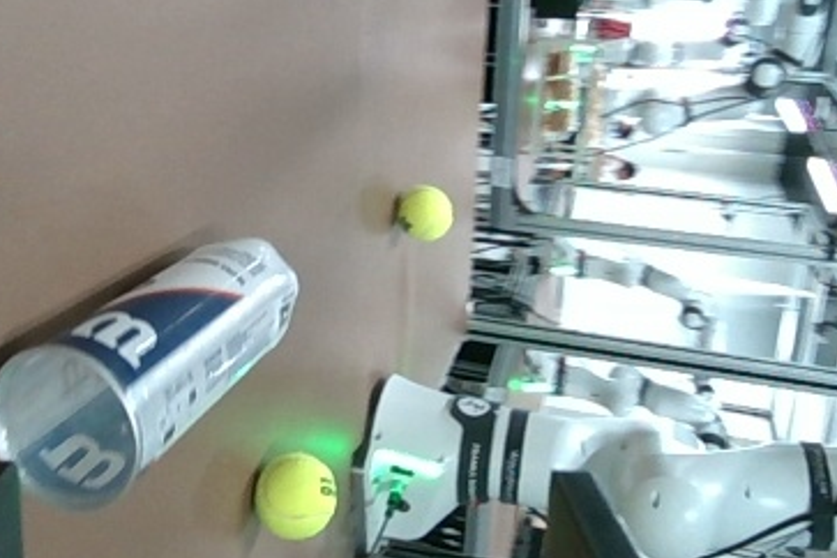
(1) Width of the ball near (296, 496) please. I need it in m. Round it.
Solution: Roughly 0.07 m
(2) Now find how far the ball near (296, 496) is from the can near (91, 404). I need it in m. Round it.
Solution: Roughly 0.36 m
